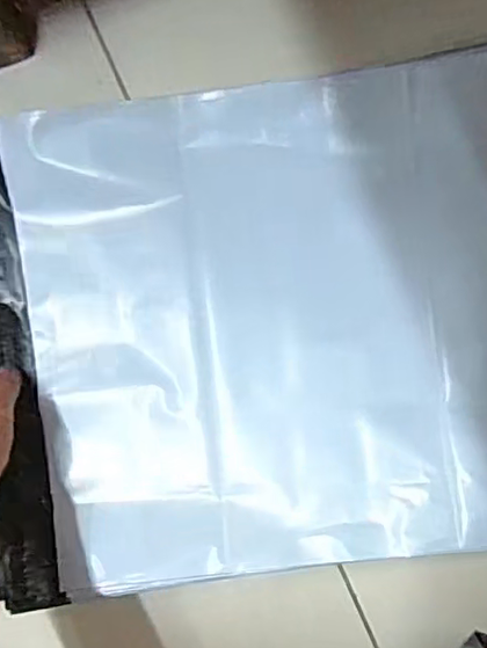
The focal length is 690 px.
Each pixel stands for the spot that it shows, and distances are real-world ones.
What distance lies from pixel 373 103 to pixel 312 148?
52mm

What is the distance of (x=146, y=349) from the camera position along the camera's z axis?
526 mm

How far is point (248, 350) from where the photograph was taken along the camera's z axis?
51.6 cm

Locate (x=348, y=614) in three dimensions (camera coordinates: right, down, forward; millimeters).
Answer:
(78, 218, 493)

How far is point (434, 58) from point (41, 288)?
321 mm

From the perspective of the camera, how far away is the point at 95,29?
0.565 metres

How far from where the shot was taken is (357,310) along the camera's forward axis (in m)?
0.500

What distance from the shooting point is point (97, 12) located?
56.1 cm

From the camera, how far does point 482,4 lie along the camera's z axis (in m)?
0.535

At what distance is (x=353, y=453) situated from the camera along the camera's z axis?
1.600 ft

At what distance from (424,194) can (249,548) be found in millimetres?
283

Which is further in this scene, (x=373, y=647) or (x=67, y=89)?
(x=67, y=89)

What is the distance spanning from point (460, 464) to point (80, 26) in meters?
0.432

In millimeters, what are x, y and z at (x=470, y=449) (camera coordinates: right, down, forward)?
(163, 90, 480)

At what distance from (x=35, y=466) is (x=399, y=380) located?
0.276 m

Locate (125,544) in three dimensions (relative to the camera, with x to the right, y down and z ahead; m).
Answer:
(-0.084, 0.159, 0.489)

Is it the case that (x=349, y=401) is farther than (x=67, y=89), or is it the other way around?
(x=67, y=89)

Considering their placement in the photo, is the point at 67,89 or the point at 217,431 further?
the point at 67,89

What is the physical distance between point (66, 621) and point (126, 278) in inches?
10.51

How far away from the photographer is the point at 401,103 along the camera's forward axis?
1.635 feet

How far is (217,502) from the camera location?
0.500 metres
